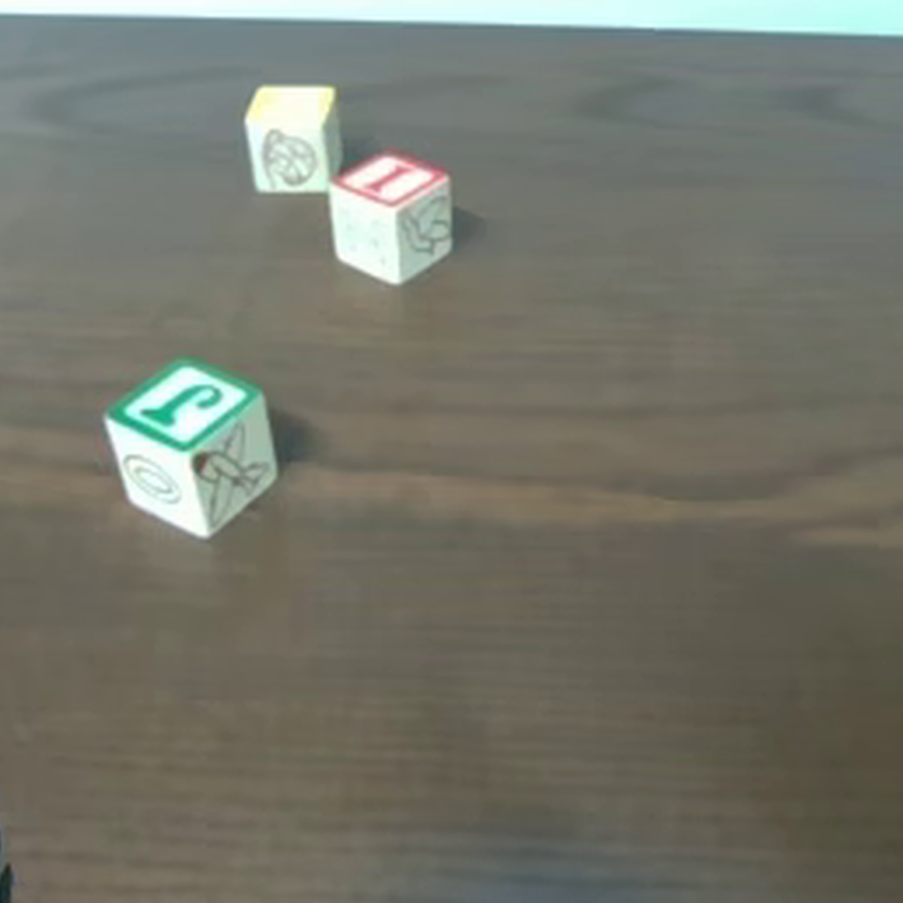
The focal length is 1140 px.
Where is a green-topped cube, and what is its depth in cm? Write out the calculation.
Position in the image: (190, 449)
Endpoints: (128, 493), (265, 401)
Size in pixels = √((265 - 128)² + (493 - 401)²) = 165 px
Real size ≈ 4.4 cm
Depth = focal length · real size / size in pixels = 1140 · 4.4 / 165 = 30.4 cm
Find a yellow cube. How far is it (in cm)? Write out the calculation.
Position in the image: (292, 138)
Endpoints: (292, 85), (292, 190)
Size in pixels = 190 - 85 = 105 px
Real size ≈ 3.9 cm
Depth = focal length · real size / size in pixels = 1140 · 3.9 / 105 = 42.3 cm
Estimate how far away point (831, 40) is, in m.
0.55
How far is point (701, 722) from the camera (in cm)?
25.4
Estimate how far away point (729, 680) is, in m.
0.26
